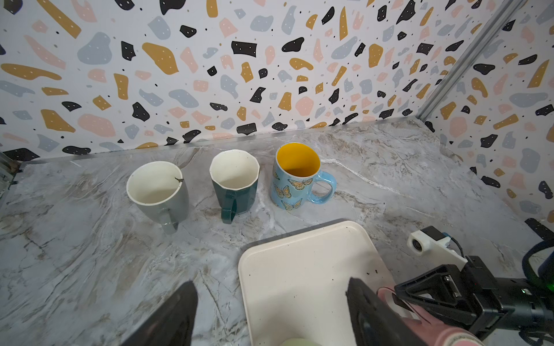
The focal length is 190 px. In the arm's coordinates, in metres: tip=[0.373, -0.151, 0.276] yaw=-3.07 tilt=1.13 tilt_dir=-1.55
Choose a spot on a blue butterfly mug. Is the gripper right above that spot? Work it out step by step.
Blue butterfly mug: pixel (297, 165)
Spot straight below the gripper: (252, 329)
Gap right in the image ≈ 0.075 m
Gap up in the image ≈ 0.258 m
Image right, in the arm's axes = (cos(yaw), sin(yaw)) = (cos(-3.07), sin(-3.07)) = (-0.997, -0.072)
Image up, in the arm's axes = (-sin(yaw), cos(yaw)) = (0.072, -0.997)
Move = gap right × image right + gap up × image up = 0.075 × (-0.997, -0.072) + 0.258 × (0.072, -0.997) = (-0.056, -0.263) m
Goal = tip + move = (0.373, -0.151) + (-0.056, -0.263) = (0.317, -0.414) m
Length of the move = √((-0.056)² + (-0.263)²) = 0.269 m
Lined up (within 0.02 m)? 0.269 ≥ 0.02, so no
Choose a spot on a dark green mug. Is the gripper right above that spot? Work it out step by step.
Dark green mug: pixel (233, 167)
Spot straight below the gripper: (252, 329)
Gap right in the image ≈ -0.053 m
Gap up in the image ≈ 0.235 m
Image right, in the arm's axes = (cos(yaw), sin(yaw)) = (cos(-3.07), sin(-3.07)) = (-0.997, -0.072)
Image up, in the arm's axes = (-sin(yaw), cos(yaw)) = (0.072, -0.997)
Move = gap right × image right + gap up × image up = -0.053 × (-0.997, -0.072) + 0.235 × (0.072, -0.997) = (0.070, -0.230) m
Goal = tip + move = (0.373, -0.151) + (0.070, -0.230) = (0.443, -0.381) m
Length of the move = √(0.070² + (-0.230)²) = 0.240 m
Lined up (within 0.02 m)? 0.240 ≥ 0.02, so no
